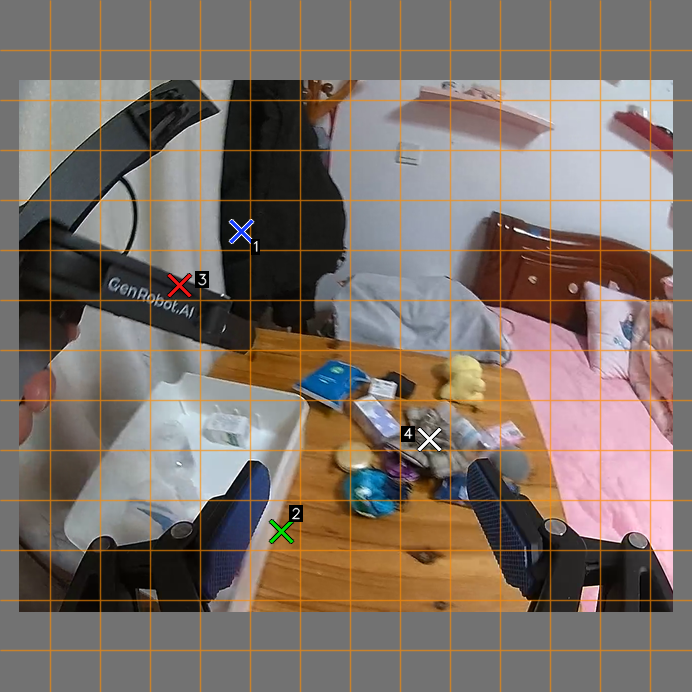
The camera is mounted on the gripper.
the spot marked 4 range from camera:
44 centimetres
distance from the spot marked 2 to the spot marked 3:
33 centimetres
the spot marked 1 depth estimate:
64 centimetres
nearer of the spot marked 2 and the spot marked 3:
The spot marked 3
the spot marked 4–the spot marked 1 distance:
57 centimetres
